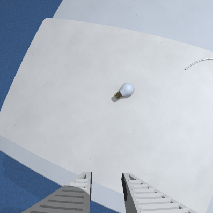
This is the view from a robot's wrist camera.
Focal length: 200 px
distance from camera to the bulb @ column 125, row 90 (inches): 13.7
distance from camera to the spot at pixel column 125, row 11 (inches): 16.4
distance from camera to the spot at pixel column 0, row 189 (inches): 53.4
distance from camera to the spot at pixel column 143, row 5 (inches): 16.2
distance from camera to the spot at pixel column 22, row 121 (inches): 15.7
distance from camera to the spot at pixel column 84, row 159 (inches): 13.9
